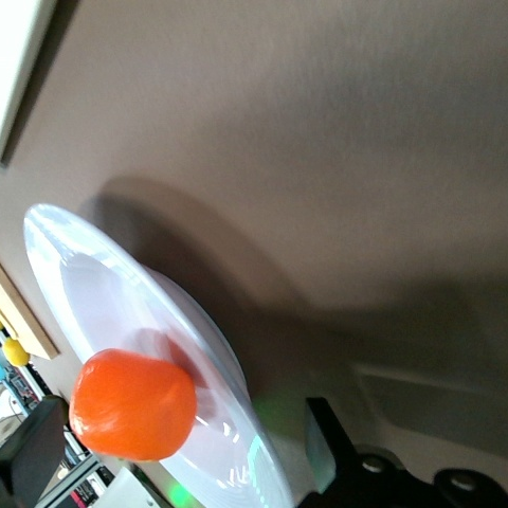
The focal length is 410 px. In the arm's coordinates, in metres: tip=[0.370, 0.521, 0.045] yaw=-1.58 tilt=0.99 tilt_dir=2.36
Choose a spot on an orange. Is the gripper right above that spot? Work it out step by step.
Orange: at (132, 399)
Spot straight below the gripper: (255, 342)
Gap right in the image ≈ -0.032 m
Gap up in the image ≈ -0.029 m
Image right, in the arm's axes = (cos(yaw), sin(yaw)) = (cos(-1.58), sin(-1.58)) = (-0.009, -1.000)
Image up, in the arm's axes = (-sin(yaw), cos(yaw)) = (1.000, -0.009)
Move = gap right × image right + gap up × image up = -0.032 × (-0.009, -1.000) + (-0.029) × (1.000, -0.009) = (-0.029, 0.032) m
Goal = tip + move = (0.370, 0.521) + (-0.029, 0.032) = (0.341, 0.553) m
Length of the move = √((-0.029)² + 0.032²) = 0.043 m
Lined up (within 0.02 m)? 0.043 ≥ 0.02, so no
